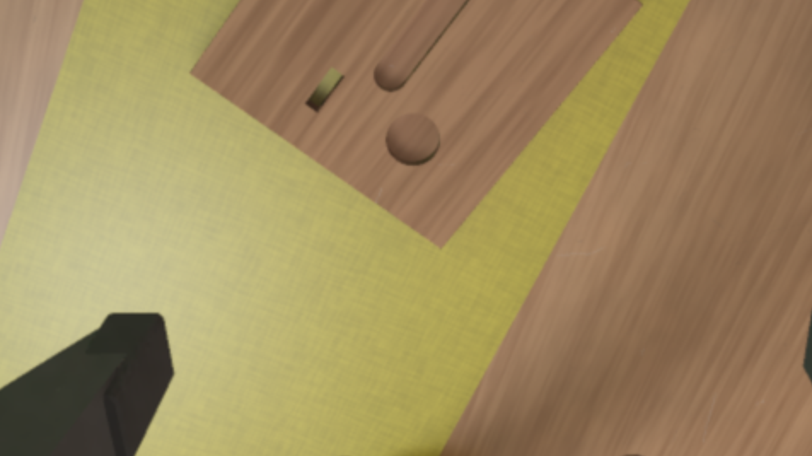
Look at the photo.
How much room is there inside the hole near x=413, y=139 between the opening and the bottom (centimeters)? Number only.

0.7

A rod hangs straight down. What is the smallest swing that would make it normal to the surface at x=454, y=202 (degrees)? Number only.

0

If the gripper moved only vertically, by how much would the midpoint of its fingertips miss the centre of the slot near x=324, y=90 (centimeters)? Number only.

5.1

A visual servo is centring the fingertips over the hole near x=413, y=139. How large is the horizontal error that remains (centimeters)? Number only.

5.3

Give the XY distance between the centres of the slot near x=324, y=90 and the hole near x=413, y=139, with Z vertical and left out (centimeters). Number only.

4.6

